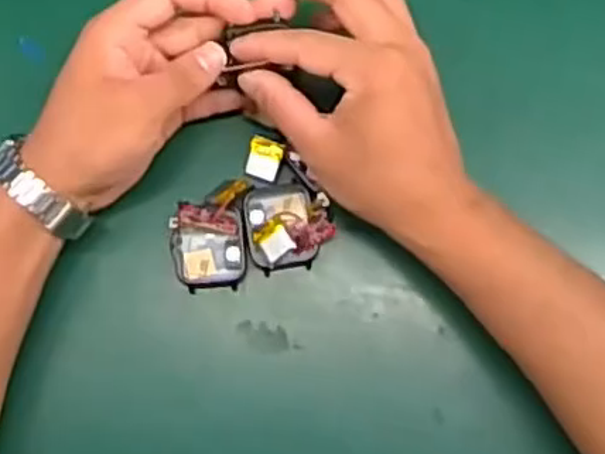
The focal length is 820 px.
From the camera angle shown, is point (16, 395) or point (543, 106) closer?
point (16, 395)

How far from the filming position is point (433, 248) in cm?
38.8

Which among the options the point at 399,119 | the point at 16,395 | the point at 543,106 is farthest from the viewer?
the point at 543,106

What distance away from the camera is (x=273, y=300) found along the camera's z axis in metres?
0.44

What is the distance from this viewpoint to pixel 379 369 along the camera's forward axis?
17.18 inches

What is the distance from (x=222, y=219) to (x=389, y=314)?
0.10 meters

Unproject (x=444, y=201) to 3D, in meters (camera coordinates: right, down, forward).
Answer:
(0.066, -0.012, 0.385)

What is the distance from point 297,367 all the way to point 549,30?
0.755ft

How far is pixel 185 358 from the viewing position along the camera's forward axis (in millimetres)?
434

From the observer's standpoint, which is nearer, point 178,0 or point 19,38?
point 178,0

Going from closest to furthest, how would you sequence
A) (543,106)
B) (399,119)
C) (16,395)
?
(399,119) < (16,395) < (543,106)

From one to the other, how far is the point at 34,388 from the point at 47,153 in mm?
124

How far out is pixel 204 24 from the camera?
402 millimetres

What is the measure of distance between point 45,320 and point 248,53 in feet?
0.57

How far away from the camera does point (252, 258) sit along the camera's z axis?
43.9 centimetres

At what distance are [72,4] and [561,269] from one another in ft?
0.98

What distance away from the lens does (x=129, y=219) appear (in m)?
0.44

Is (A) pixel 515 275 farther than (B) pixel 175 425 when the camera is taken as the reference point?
No

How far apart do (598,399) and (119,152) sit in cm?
25.0

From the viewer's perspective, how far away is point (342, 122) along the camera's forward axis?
0.38 metres

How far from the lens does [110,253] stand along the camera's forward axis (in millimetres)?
435

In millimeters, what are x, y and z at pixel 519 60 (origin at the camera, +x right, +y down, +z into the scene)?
(122, -94, 465)

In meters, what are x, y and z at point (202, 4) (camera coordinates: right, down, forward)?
(-0.048, -0.106, 0.393)
